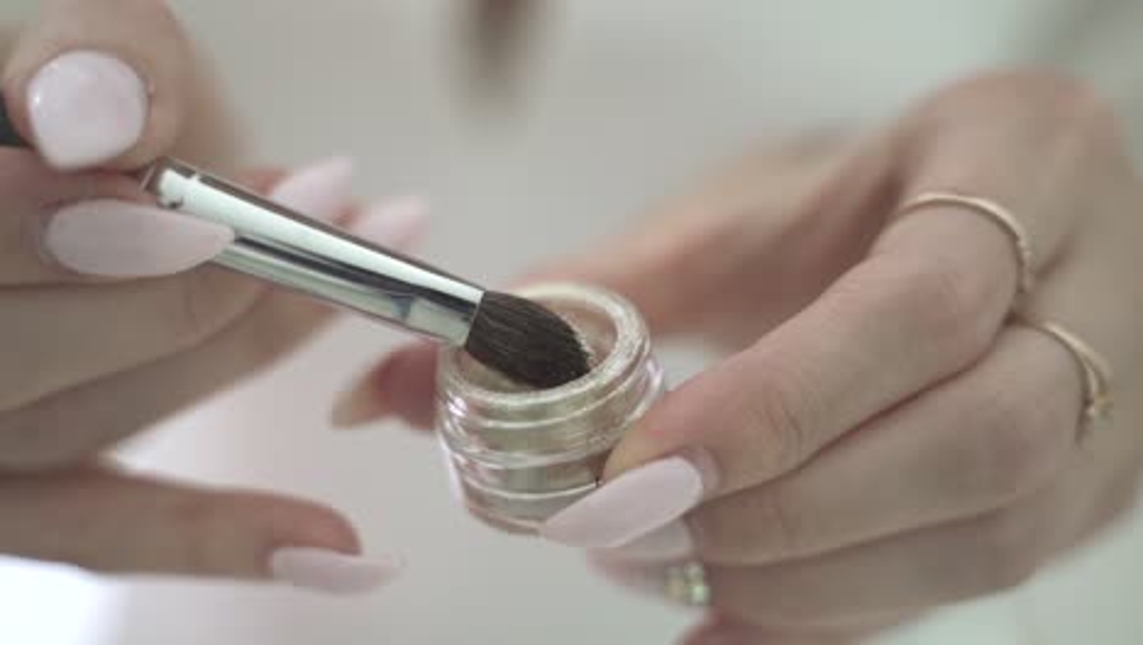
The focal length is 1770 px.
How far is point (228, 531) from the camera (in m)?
0.256
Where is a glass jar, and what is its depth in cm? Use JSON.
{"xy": [548, 423], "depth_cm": 21.3}
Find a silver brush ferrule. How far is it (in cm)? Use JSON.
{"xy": [318, 257], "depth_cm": 21.8}
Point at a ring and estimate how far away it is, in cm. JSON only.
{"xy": [992, 216], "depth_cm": 24.6}
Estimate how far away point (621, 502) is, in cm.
21.8
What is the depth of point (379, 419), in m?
0.277
